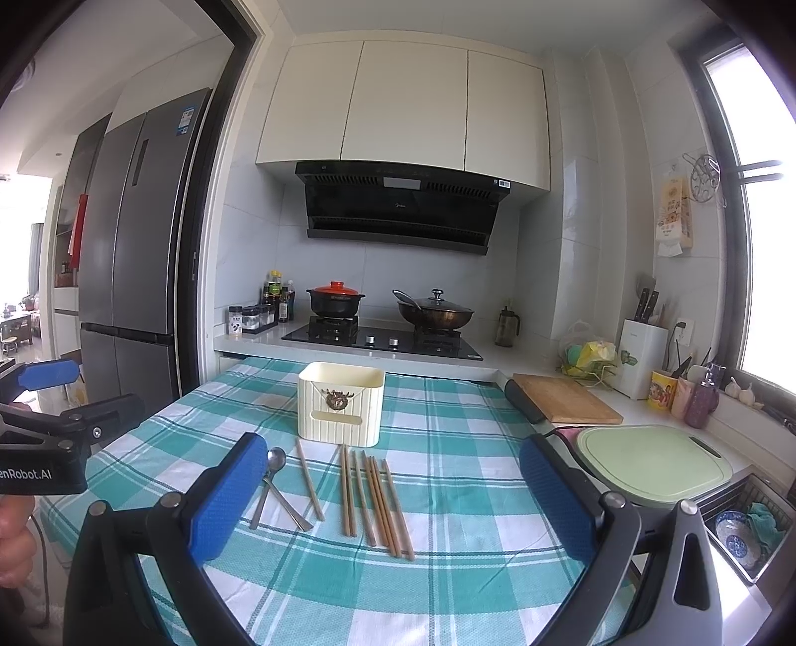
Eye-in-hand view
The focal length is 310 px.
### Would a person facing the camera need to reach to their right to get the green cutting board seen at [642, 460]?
No

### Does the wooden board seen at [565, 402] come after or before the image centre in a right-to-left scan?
Before

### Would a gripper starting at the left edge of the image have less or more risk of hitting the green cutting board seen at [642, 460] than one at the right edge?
Less

